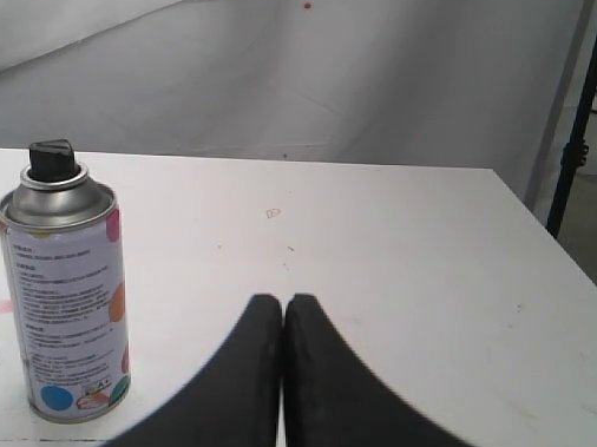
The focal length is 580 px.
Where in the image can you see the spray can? x=67, y=291
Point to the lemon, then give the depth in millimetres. not in this picture
